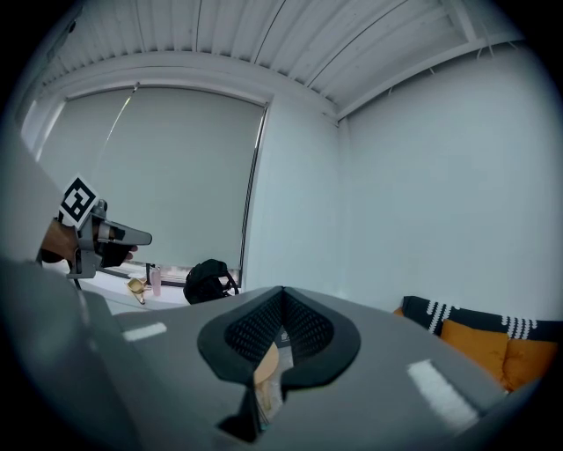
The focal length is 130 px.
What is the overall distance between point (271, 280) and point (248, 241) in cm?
40.6

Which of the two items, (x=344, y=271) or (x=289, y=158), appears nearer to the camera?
(x=289, y=158)

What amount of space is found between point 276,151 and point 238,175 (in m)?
0.437

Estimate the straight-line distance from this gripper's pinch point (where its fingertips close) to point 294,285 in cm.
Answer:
127.1

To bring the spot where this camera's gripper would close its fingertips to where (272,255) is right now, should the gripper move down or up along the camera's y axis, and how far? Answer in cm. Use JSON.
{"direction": "down", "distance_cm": 22.1}

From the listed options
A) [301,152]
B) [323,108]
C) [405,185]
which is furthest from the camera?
[323,108]

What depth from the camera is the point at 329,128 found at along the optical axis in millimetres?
1480

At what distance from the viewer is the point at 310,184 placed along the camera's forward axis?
132.5 centimetres

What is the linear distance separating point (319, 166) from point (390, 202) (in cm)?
80.3

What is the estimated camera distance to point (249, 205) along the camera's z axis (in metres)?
1.268

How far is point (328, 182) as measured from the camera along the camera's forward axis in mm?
1428

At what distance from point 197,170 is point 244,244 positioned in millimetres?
839

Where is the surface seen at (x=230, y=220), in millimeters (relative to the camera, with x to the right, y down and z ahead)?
(-518, -31, 1223)

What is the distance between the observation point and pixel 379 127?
3.514 ft

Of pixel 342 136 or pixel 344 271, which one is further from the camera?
pixel 342 136

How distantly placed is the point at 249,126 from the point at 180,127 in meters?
0.721

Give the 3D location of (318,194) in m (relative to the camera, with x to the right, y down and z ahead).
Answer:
(0.358, -0.312, 1.359)

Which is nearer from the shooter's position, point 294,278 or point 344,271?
point 294,278

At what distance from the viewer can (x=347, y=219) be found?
1.424 meters

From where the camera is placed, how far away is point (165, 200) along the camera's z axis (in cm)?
94.4

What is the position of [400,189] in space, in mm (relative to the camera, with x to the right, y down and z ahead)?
(1022, -298, 925)

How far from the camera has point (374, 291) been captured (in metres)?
1.032

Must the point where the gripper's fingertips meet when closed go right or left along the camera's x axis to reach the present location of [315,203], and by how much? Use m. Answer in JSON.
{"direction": "right", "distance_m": 0.331}

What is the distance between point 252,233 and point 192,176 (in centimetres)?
77.8

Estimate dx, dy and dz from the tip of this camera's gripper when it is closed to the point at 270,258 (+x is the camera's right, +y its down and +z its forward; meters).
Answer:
(-0.111, 0.251, 1.034)

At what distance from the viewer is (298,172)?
1264mm

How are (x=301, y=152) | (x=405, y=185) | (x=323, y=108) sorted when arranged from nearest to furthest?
1. (x=405, y=185)
2. (x=301, y=152)
3. (x=323, y=108)
